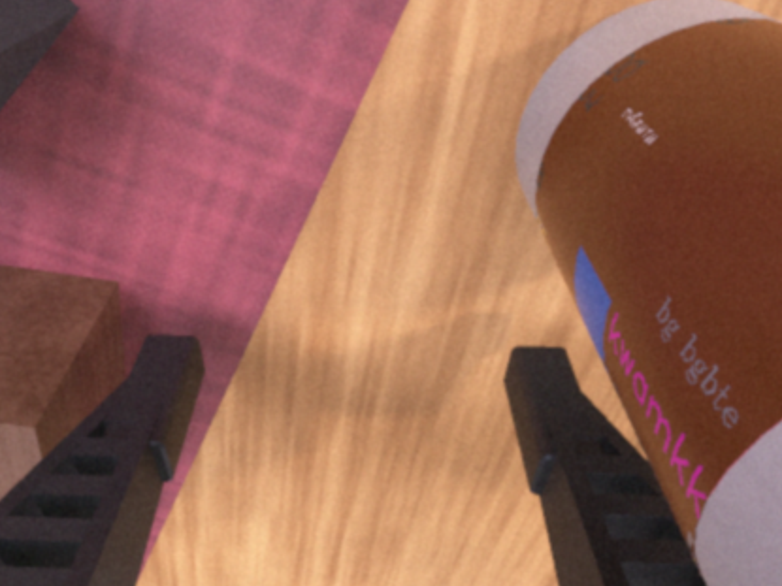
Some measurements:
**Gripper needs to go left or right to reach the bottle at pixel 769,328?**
It's right for the bottle at pixel 769,328.

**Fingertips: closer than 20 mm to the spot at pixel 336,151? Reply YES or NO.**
NO

